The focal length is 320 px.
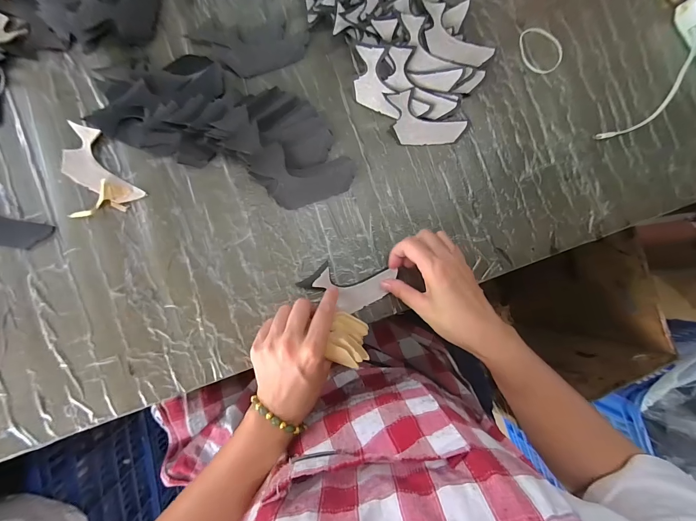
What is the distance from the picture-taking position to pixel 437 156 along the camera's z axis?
0.394 meters

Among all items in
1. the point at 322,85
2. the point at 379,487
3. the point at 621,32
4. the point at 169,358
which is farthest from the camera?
the point at 621,32

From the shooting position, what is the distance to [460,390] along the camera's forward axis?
402 millimetres

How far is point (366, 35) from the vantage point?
1.217ft

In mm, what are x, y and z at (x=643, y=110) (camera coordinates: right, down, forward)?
(389, -198, 418)

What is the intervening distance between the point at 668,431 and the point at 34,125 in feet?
4.069

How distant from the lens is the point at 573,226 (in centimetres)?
39.9

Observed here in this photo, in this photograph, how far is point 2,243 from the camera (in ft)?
1.098

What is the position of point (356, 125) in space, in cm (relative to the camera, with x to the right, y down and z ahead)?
(1.1, -16.4, 38.7)

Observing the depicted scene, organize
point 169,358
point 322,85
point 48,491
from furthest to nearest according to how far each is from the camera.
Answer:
point 48,491 > point 322,85 > point 169,358

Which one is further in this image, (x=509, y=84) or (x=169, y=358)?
(x=509, y=84)

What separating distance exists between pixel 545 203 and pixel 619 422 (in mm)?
531

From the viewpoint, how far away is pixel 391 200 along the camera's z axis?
0.384 metres

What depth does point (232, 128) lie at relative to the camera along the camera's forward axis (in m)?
0.343

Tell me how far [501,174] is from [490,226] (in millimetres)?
68

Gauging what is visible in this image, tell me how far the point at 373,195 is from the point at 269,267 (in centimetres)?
14.9

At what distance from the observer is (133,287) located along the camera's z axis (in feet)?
1.138

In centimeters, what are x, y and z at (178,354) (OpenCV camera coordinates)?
(-18.5, 10.2, 34.7)

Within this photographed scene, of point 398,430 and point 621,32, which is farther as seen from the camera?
point 621,32

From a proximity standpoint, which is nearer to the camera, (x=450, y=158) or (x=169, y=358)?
(x=169, y=358)

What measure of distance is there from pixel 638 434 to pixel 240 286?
761 millimetres

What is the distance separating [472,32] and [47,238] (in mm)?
557

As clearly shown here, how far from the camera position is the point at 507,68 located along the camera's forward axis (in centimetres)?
40.7
